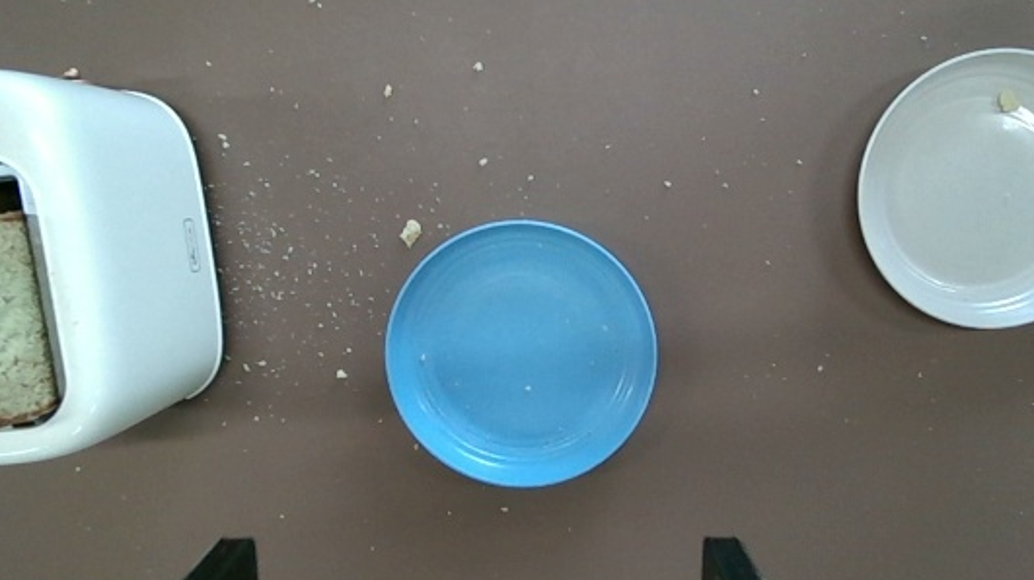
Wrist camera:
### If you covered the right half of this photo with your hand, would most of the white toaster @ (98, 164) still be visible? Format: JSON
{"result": "yes"}

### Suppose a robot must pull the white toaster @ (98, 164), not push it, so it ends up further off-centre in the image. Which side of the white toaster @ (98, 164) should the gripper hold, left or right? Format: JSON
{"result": "left"}

